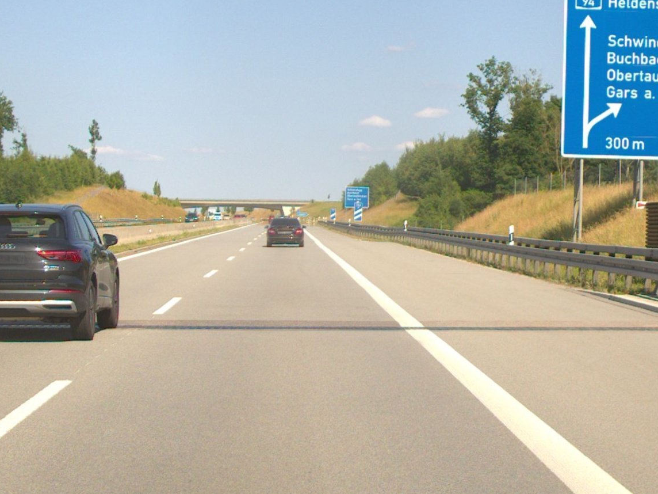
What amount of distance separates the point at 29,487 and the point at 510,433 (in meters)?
4.17

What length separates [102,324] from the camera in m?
23.4

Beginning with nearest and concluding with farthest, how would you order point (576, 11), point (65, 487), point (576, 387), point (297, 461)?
point (65, 487), point (297, 461), point (576, 387), point (576, 11)

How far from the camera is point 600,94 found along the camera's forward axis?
64.2 metres

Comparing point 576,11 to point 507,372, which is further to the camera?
point 576,11

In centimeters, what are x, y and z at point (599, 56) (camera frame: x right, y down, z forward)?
(880, -617, 6420)

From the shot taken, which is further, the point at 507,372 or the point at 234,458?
the point at 507,372

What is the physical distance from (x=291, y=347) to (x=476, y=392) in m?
5.60

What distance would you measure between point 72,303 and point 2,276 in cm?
78

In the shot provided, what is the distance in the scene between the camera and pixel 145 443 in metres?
12.9

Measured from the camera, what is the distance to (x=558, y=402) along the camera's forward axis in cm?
1595

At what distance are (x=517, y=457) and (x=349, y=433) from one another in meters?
1.61

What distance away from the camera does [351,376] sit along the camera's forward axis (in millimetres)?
18314

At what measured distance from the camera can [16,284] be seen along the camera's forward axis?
66.0 ft

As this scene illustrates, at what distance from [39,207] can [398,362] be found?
4.05 metres

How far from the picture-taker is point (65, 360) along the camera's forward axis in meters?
19.8

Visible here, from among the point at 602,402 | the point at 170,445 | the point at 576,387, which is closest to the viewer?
the point at 170,445

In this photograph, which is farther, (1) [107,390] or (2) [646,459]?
(1) [107,390]

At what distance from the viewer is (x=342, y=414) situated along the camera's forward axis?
14.9 m

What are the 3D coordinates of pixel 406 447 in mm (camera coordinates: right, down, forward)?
(511, 1297, 12904)

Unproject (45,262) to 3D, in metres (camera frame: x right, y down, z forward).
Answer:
(-2.92, 0.16, 20.26)

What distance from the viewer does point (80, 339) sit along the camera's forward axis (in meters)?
20.7

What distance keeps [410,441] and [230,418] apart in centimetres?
187
